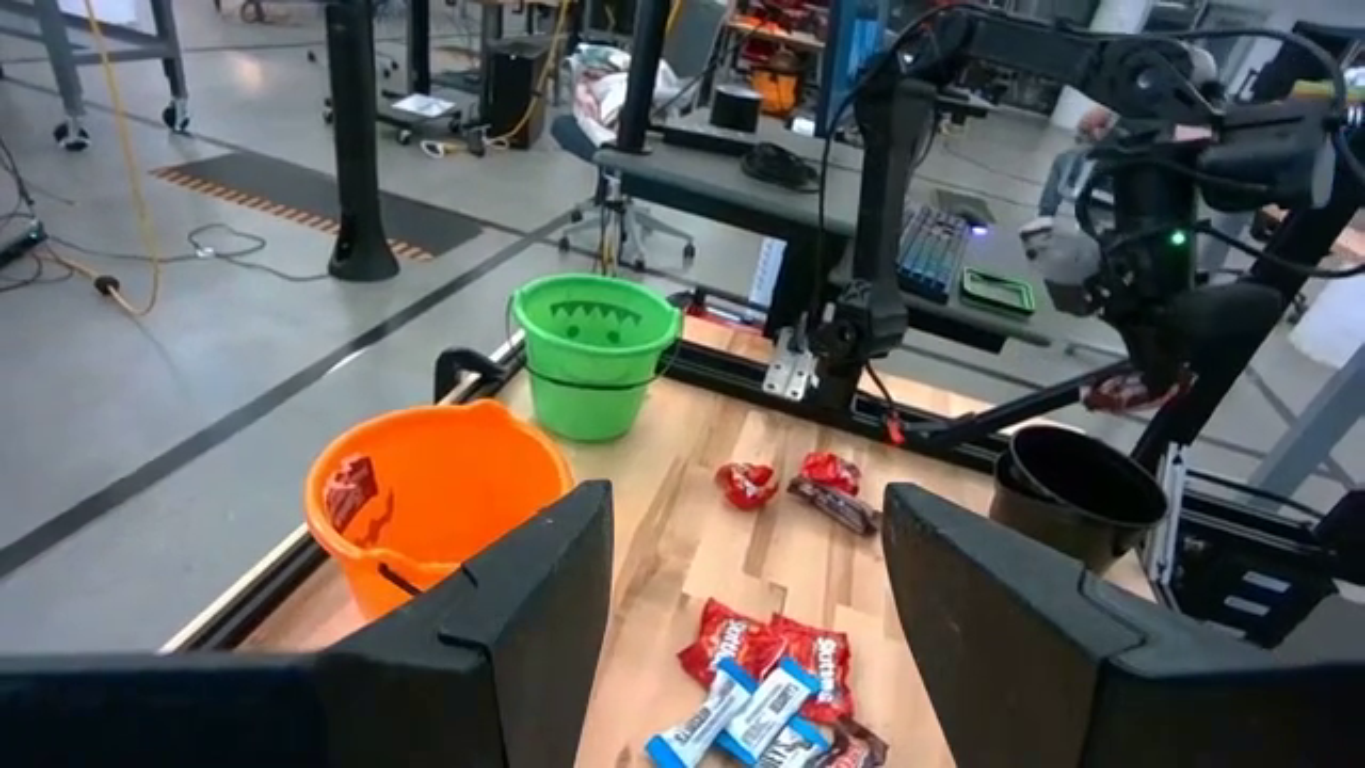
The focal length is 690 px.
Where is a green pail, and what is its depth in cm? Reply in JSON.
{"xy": [600, 323], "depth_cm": 78.8}
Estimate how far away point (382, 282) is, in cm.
273.1
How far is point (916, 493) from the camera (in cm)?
10.0
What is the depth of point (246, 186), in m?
3.236
